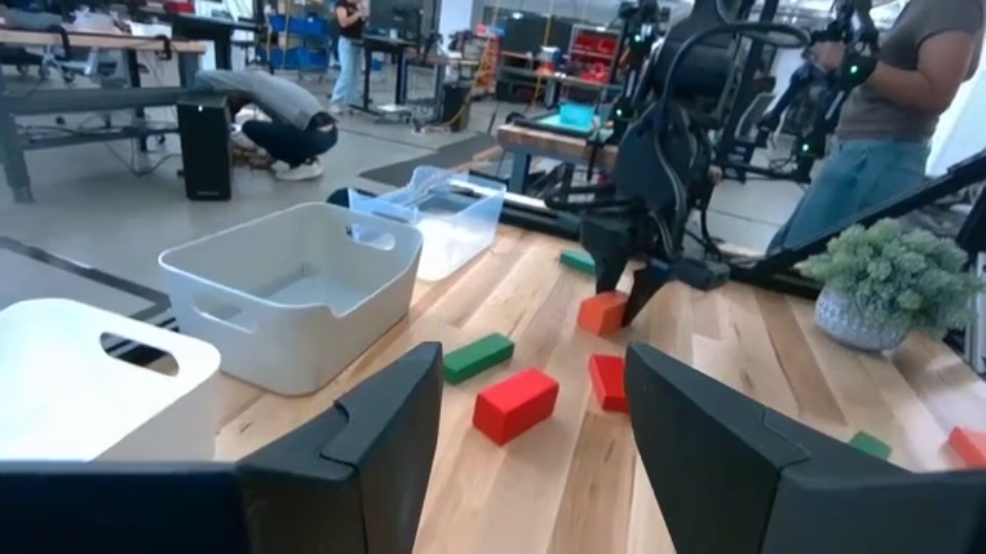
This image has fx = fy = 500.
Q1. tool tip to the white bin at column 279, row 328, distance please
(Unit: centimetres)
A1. 27.2 cm

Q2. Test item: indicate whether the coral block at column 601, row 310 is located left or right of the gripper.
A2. right

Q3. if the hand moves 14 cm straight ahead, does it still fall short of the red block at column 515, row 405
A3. yes

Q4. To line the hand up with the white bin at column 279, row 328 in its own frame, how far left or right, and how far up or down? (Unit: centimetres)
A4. 15.6 cm left, 8.8 cm down

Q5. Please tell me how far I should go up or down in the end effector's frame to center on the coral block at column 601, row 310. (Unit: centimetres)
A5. 14.4 cm down

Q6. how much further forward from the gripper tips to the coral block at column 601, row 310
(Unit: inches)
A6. 14.5 in

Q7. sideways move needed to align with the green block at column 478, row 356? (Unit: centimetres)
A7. 2.6 cm left

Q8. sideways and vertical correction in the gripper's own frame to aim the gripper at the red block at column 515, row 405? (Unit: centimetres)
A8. 0.2 cm right, 14.5 cm down

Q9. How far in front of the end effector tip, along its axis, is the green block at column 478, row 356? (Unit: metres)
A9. 0.281 m

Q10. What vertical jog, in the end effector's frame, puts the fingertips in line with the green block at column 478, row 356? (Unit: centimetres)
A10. 14.9 cm down

